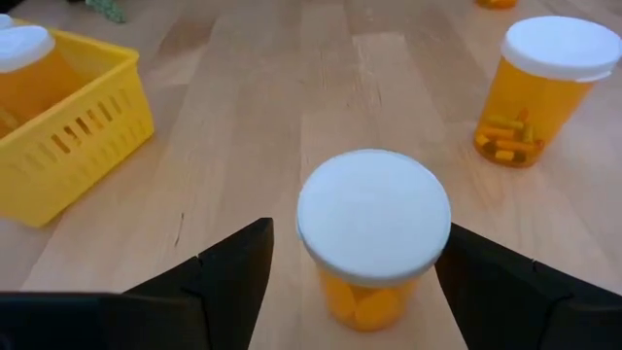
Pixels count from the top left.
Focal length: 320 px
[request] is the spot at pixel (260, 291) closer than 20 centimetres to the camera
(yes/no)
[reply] Yes
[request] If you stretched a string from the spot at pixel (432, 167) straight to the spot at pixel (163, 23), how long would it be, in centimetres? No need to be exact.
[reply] 33
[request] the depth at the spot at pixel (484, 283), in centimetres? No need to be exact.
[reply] 7
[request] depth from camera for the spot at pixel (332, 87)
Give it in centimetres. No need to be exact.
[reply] 24
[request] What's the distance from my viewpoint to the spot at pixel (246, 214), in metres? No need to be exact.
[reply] 0.17
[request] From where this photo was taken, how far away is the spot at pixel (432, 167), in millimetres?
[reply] 185
